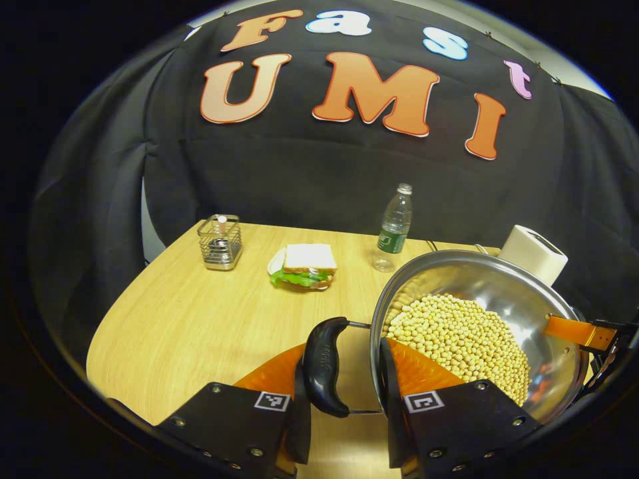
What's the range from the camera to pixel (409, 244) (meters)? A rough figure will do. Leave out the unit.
0.61
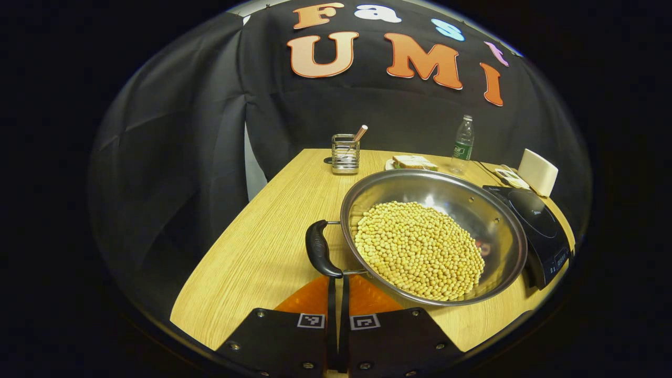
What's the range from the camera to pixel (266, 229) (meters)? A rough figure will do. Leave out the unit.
0.25
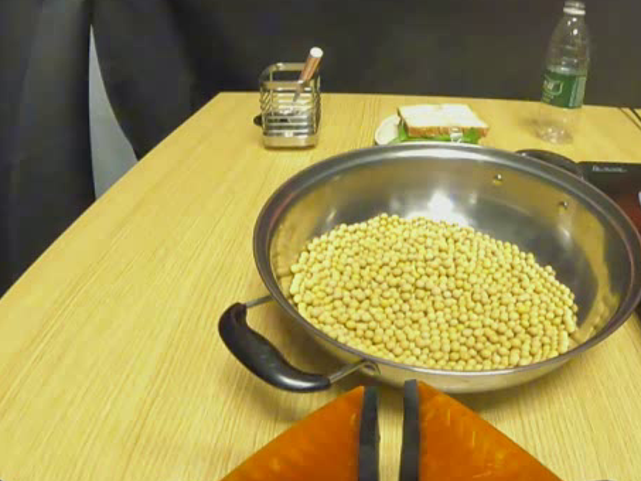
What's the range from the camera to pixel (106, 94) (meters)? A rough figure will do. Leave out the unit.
0.81
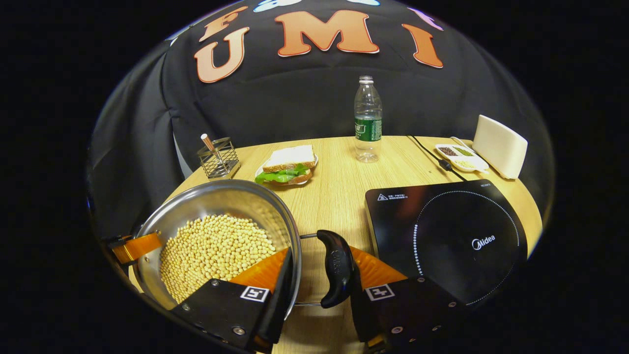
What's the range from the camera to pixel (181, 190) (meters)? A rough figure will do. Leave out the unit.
0.35
